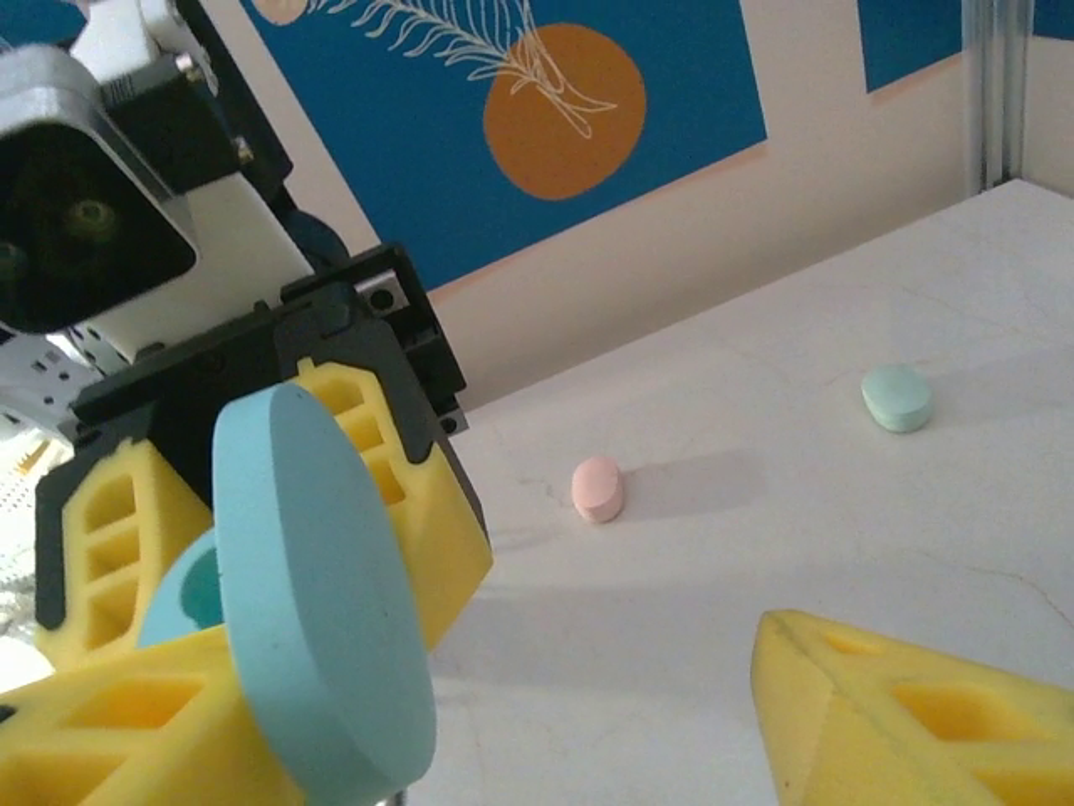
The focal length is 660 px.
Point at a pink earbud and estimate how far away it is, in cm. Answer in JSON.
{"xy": [598, 489], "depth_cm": 54.5}
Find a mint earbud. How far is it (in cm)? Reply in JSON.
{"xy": [895, 398], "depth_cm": 49.3}
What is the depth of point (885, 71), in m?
0.661
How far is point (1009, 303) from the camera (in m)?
0.553
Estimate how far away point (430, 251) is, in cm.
70.6
